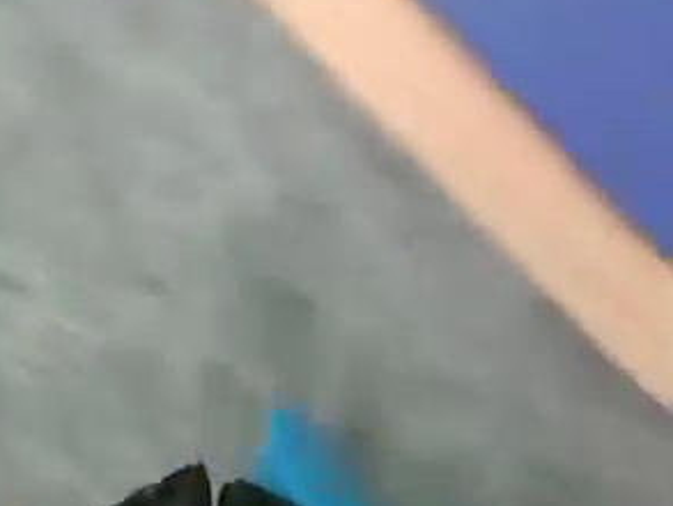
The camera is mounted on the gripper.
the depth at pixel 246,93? Close to 10.3 centimeters.
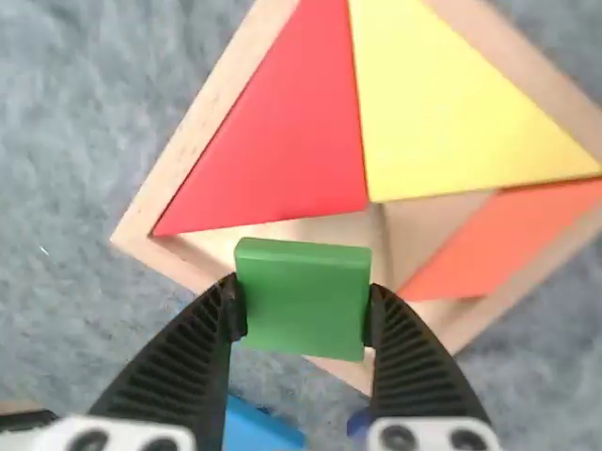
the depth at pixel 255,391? Close to 18.1 centimeters.
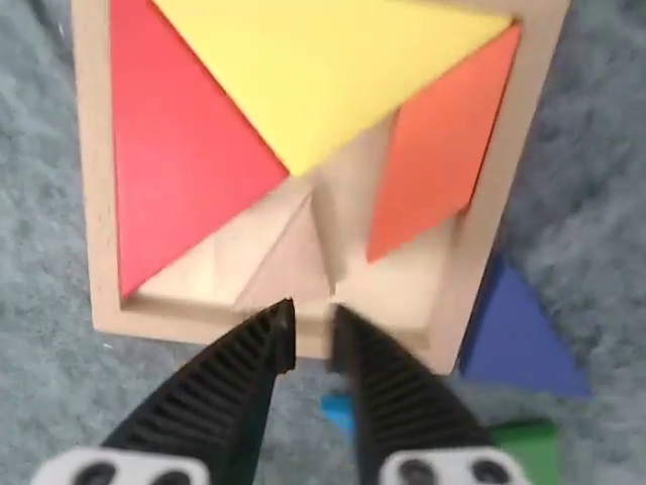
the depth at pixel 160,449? Close to 7.8 centimeters.
